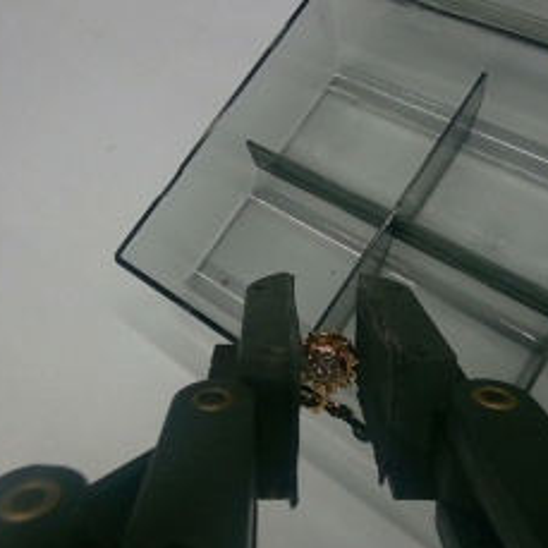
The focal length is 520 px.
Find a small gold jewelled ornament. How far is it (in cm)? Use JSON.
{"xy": [326, 369], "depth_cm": 9.3}
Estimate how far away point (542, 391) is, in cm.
15.7
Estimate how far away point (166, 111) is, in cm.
23.0
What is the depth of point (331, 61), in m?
0.21
